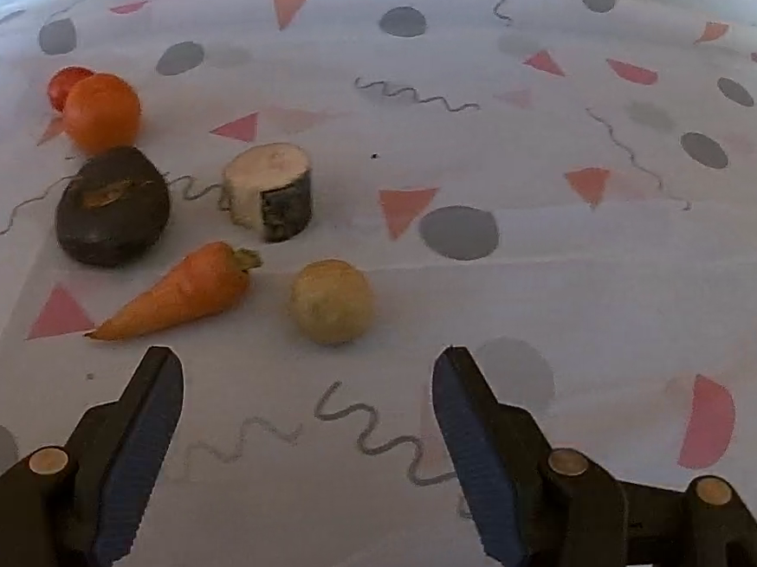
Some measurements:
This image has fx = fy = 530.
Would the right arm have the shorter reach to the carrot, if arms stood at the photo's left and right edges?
No.

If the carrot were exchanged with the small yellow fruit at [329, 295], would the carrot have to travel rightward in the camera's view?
Yes.

